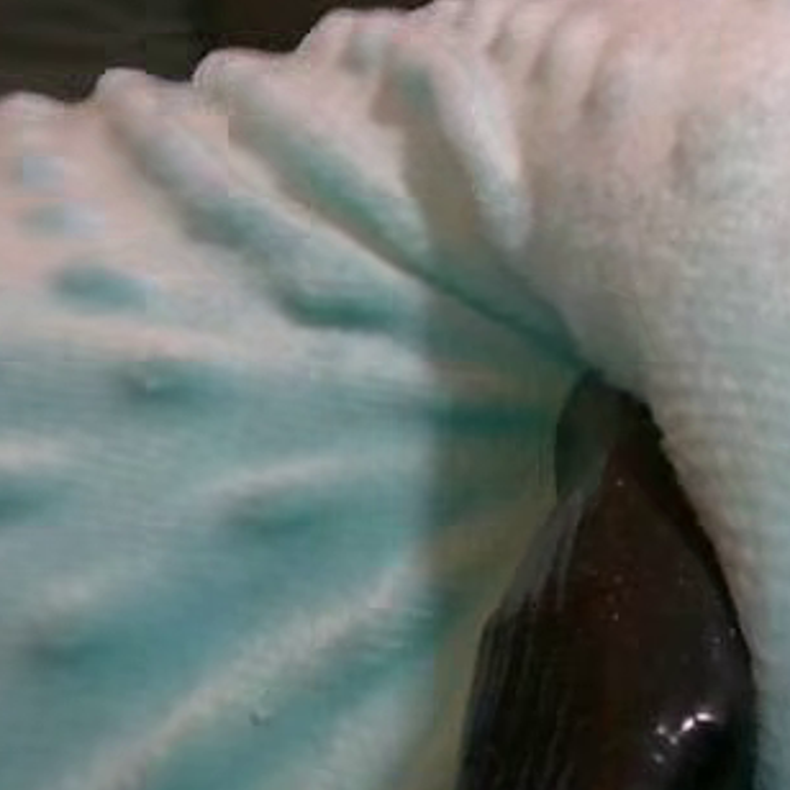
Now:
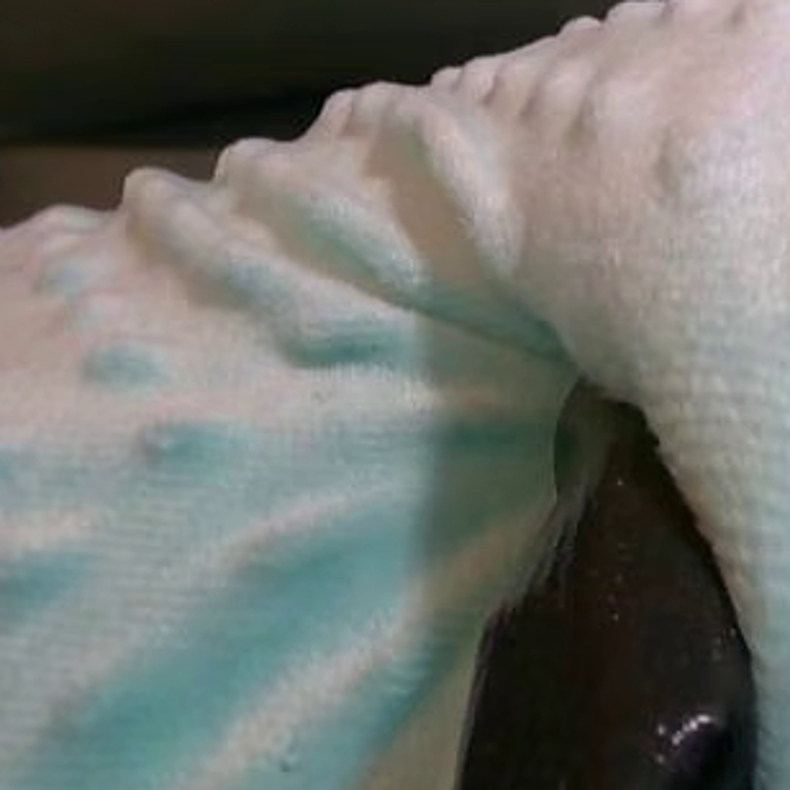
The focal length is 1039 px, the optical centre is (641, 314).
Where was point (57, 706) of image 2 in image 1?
moved
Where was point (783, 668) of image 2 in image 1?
moved
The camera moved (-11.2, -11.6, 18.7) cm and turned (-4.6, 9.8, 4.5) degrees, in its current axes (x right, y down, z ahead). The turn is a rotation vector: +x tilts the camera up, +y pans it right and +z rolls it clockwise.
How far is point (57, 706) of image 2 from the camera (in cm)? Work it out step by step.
Match in image 1: it moved, so can't triangulate
Depth by eye ≈ 8.4 cm
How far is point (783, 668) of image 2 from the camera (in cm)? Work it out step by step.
Match in image 1: it moved, so can't triangulate
Depth by eye ≈ 6.3 cm
